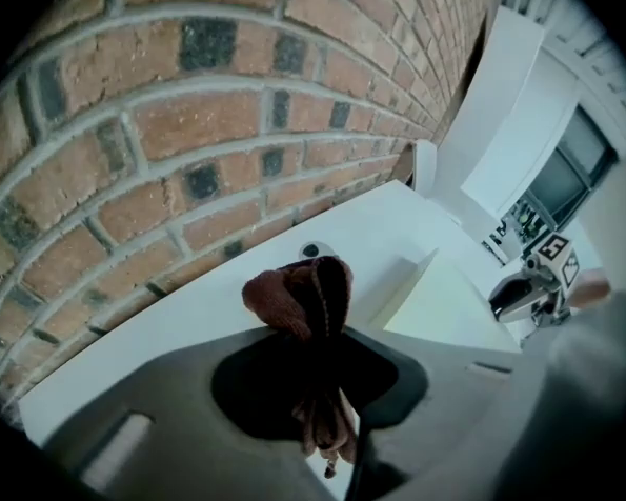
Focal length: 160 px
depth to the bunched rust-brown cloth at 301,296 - 9 centimeters
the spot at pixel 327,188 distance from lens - 31 centimeters
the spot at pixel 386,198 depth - 41 centimeters
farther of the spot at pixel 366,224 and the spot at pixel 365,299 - The spot at pixel 366,224
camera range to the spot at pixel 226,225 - 19 centimeters
